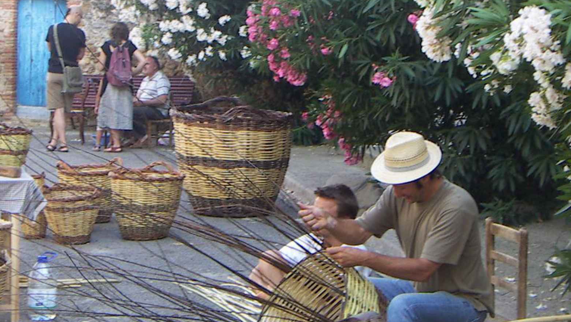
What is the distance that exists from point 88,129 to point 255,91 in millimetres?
3378

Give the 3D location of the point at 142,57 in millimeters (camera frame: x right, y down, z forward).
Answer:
(-2015, -1451, 12456)

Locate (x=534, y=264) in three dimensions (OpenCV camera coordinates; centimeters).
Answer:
(171, 71, 611)

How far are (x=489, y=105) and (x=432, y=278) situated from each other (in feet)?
12.8

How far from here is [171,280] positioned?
2448mm

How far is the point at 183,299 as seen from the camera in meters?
2.61

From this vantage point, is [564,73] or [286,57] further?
[286,57]

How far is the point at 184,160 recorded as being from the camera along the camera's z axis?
8138 millimetres

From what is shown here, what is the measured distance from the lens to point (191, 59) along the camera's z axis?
12590 mm

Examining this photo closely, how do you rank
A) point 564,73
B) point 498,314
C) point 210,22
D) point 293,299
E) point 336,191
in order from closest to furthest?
point 293,299 → point 564,73 → point 336,191 → point 498,314 → point 210,22

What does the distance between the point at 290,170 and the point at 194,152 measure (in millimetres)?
2401

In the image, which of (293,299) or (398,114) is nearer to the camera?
(293,299)

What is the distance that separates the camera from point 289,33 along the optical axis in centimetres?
807

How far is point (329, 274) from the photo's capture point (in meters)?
2.85

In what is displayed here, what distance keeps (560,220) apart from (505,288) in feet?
11.3

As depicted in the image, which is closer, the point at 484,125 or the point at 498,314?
the point at 498,314

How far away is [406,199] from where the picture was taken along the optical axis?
3794 millimetres

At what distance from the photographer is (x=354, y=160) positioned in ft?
28.5

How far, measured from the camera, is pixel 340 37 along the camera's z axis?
751cm

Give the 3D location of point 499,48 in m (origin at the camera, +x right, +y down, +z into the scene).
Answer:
(0.90, -0.47, 3.75)

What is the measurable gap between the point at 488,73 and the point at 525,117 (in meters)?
2.46

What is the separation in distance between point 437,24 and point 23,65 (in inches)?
512

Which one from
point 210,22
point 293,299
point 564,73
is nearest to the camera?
point 293,299
